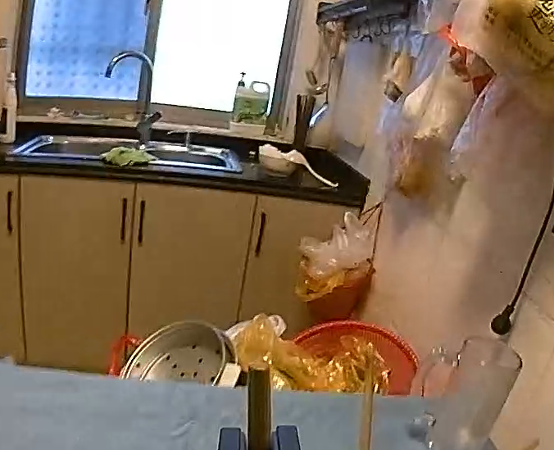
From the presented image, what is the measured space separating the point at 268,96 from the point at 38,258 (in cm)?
110.5

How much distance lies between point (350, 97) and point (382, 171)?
0.393m

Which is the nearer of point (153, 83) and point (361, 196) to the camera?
point (361, 196)

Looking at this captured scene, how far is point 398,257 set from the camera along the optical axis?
4.249 feet

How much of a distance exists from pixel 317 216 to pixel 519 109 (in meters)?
0.904

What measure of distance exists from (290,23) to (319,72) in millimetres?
295

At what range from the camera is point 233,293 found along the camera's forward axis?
1617 millimetres

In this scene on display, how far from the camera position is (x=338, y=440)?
22.29 inches

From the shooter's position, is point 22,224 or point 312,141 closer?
point 22,224

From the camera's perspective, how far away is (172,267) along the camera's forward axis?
5.116 ft

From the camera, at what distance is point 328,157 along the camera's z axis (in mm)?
1910

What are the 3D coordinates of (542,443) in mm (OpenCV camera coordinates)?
(420, 319, 650)

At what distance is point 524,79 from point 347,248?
2.651ft

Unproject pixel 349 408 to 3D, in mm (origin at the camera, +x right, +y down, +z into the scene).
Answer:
(99, 242, 636)

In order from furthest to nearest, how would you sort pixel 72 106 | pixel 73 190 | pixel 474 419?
pixel 72 106 → pixel 73 190 → pixel 474 419

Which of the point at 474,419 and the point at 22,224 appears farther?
the point at 22,224

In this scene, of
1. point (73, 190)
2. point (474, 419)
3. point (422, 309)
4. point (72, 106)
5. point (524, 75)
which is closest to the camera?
point (474, 419)

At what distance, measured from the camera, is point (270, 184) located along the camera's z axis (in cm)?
153.2

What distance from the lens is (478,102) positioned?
747 mm

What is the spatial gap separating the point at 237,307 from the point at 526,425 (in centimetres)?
108.4

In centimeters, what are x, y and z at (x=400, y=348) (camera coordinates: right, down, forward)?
(26.4, 25.6, 102.5)

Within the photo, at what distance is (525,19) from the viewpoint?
1.809 ft

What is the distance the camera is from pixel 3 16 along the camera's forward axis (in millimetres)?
1710
